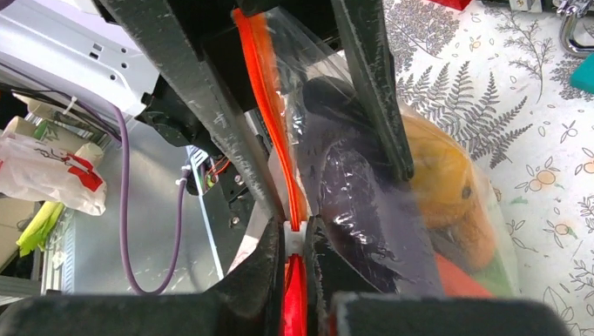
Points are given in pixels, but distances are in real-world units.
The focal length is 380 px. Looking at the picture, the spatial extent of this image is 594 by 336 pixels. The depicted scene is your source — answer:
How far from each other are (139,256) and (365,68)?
1.809ft

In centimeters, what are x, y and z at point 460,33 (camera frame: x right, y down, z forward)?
(17.2, -14.1, 39.7)

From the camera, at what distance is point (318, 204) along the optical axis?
6.05 inches

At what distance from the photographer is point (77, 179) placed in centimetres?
68.2

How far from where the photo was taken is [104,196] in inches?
28.83

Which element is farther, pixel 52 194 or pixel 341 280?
pixel 52 194

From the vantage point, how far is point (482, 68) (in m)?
0.37

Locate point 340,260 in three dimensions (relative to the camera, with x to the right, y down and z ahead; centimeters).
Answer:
(1.1, 2.4, 9.6)

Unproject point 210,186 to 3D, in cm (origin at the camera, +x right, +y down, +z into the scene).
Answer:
(-12.5, 2.7, 54.5)

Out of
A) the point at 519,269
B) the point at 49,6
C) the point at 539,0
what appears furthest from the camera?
the point at 49,6

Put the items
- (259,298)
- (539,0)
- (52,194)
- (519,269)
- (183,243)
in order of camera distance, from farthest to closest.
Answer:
(52,194)
(183,243)
(539,0)
(519,269)
(259,298)

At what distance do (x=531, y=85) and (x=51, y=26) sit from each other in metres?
0.46

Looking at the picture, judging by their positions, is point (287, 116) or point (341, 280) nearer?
point (341, 280)

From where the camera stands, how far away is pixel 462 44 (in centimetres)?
39.0

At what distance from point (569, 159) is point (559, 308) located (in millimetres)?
114

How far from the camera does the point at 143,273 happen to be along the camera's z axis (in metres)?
0.57

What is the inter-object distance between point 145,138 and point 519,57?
2.073ft

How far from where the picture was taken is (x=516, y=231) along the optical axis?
0.29m

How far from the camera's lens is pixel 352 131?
0.17m

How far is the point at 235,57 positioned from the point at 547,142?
0.883 ft

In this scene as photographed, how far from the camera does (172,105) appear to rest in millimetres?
432

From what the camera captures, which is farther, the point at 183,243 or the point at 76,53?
the point at 183,243

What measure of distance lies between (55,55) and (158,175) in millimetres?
296
